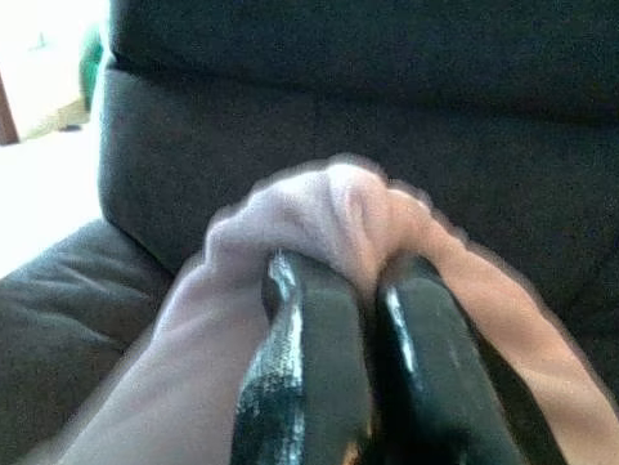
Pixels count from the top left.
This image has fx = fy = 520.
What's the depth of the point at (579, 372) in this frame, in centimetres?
11.2 cm
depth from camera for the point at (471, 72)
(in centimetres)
44.7 cm
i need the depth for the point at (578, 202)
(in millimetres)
457 mm
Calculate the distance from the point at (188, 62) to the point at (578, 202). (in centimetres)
38.6 cm
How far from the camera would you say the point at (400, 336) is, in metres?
0.067 m
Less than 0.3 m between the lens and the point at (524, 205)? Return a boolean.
False
